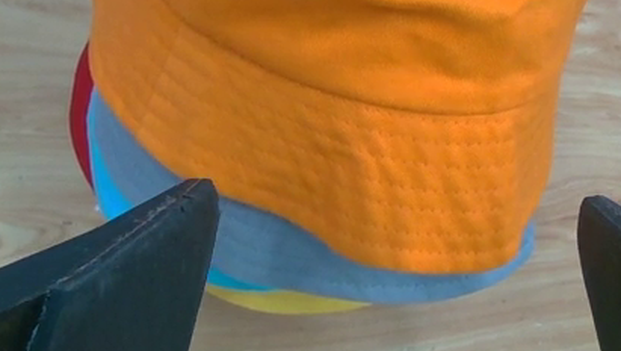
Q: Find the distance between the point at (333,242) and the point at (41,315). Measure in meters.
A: Approximately 0.12m
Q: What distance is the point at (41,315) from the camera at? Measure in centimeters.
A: Approximately 8cm
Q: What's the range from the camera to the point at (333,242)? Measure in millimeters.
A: Approximately 202mm
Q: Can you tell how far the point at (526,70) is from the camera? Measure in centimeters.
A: Approximately 18cm
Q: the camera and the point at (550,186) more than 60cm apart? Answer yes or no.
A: No
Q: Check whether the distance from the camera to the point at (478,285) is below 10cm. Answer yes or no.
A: No
